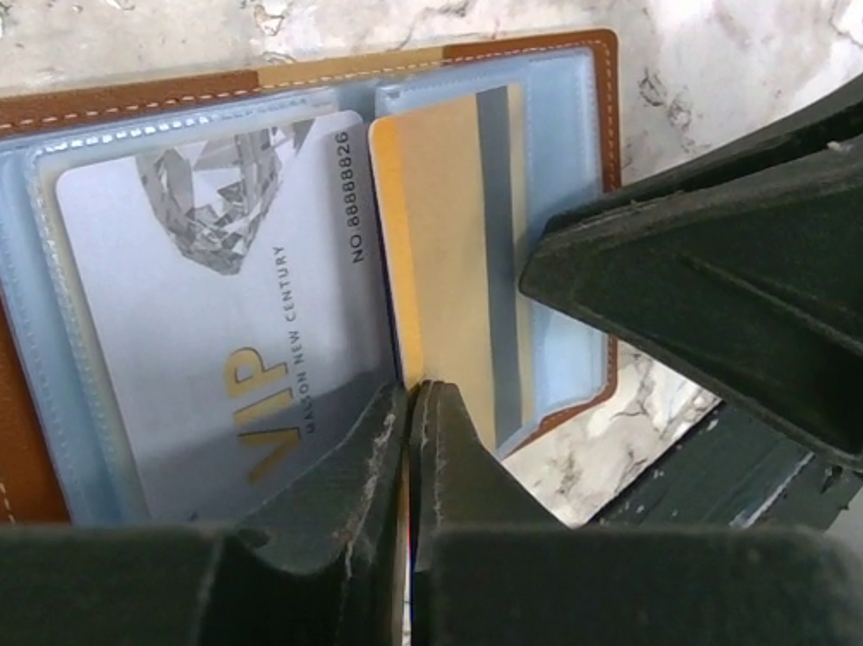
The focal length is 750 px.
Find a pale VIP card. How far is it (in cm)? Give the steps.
Position in the image: (222, 225)
Opposite edges: (103, 355), (384, 288)
Size in pixels = sqrt((384 - 103)^2 + (355 - 288)^2) = 289 px
Real size ≈ 5.5 cm
Depth = focal length * real size / size in pixels = 750 * 5.5 / 289 = 14.3 cm
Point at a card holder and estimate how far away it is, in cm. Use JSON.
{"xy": [36, 468], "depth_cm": 12.0}
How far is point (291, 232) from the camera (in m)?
0.140
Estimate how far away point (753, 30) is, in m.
0.242
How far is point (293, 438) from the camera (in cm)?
15.0
